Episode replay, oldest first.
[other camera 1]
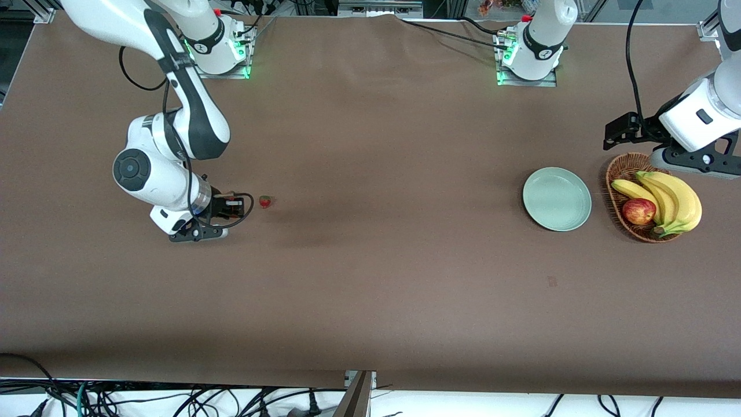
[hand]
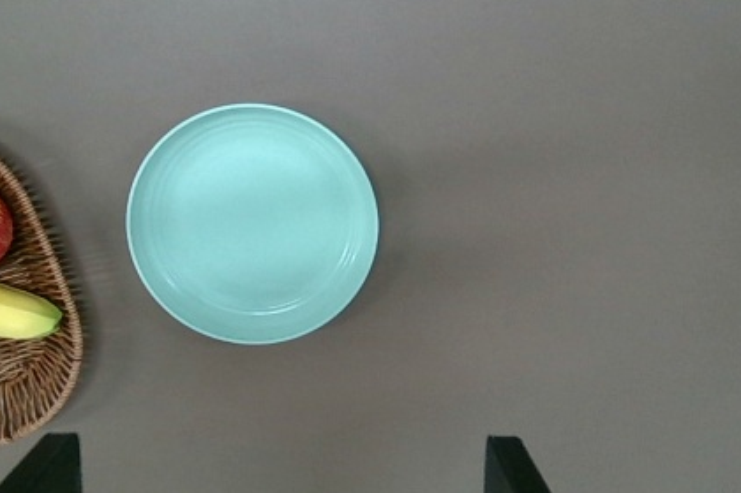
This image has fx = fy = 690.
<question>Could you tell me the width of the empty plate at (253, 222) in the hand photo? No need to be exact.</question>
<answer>~20 cm</answer>
